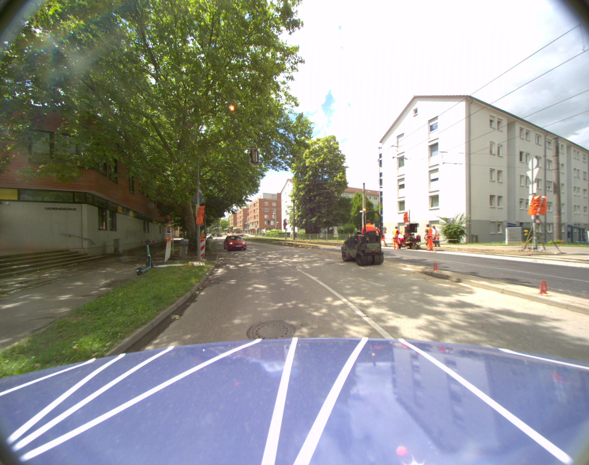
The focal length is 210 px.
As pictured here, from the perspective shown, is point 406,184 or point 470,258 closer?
point 470,258

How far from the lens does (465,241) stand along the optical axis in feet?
64.3

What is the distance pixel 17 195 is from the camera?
11185mm

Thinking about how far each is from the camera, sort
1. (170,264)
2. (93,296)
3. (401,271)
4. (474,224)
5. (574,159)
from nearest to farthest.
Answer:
(93,296) < (401,271) < (170,264) < (474,224) < (574,159)

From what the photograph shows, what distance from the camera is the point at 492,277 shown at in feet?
23.0

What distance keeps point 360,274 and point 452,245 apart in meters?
15.0

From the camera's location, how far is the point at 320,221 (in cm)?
3483

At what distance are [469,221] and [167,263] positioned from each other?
25196 millimetres

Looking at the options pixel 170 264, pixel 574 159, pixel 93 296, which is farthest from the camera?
pixel 574 159

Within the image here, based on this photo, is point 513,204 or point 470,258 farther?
point 513,204

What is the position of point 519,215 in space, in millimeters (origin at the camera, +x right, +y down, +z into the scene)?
(25821, -2231, 23855)

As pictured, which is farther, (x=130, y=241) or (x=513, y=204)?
(x=513, y=204)

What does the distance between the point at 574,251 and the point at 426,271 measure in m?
12.3

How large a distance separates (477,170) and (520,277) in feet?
61.4

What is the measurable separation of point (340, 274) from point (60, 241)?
1574 centimetres

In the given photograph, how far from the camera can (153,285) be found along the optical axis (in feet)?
19.9

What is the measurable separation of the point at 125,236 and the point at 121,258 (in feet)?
24.7

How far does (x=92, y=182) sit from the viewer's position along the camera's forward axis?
12046 mm

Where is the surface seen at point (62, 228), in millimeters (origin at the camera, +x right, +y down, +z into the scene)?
(-13380, -385, 11886)

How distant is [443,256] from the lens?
41.1 feet

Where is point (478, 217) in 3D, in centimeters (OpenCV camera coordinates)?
(1790, -169, 2027)

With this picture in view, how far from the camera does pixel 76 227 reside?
1214 centimetres

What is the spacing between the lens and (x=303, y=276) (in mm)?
8117
